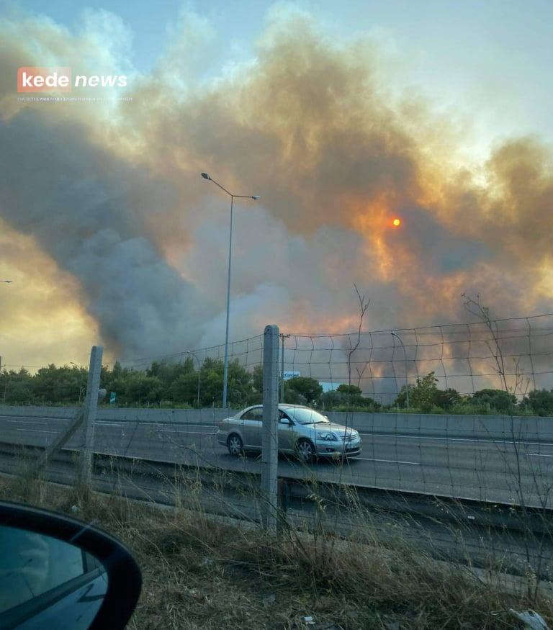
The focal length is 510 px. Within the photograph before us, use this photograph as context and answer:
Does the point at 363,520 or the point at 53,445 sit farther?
the point at 53,445

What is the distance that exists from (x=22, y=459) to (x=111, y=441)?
1368mm

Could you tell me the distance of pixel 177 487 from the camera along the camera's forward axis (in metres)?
5.16

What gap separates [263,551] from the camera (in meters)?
3.98

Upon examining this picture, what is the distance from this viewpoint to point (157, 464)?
20.1ft

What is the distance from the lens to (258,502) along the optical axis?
444cm

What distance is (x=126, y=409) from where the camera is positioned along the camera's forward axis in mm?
10305

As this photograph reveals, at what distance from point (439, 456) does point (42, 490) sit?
29.4ft

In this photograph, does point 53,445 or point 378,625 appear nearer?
point 378,625

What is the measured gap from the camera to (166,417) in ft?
38.9

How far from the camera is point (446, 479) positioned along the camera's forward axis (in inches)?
337

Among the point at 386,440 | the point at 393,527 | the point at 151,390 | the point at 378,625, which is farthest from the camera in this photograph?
the point at 386,440

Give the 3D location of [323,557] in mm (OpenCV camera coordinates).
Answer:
(333, 1713, 3633)

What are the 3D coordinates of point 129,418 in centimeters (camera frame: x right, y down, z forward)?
(-325, 230, 1142)

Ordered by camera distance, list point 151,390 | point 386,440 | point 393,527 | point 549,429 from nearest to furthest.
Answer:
point 393,527 < point 151,390 < point 386,440 < point 549,429

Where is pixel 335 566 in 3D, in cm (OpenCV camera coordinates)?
(41, 174, 356)

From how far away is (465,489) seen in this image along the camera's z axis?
733 centimetres

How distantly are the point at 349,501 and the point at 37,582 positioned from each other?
2836 mm

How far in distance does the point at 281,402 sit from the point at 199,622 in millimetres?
2621

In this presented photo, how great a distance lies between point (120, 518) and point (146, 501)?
1.67 ft

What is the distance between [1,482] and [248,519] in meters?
4.45

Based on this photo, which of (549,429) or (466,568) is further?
(549,429)

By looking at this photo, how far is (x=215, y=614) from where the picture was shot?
10.7 ft
